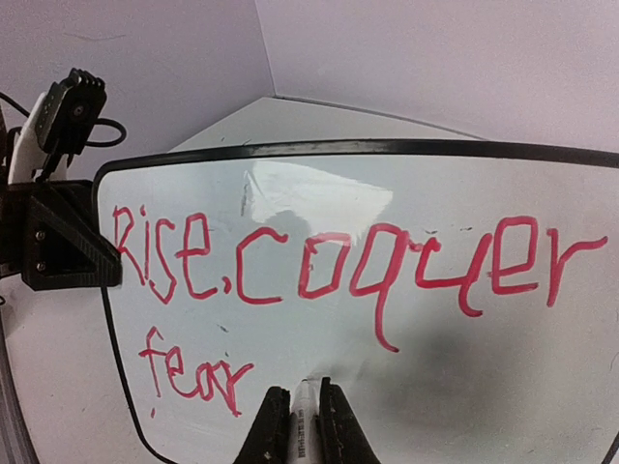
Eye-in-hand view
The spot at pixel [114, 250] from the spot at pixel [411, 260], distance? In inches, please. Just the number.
6.0
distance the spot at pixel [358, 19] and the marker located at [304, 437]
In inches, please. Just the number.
25.0
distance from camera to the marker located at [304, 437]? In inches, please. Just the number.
2.8
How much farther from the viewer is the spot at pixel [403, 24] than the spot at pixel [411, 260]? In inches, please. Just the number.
14.0
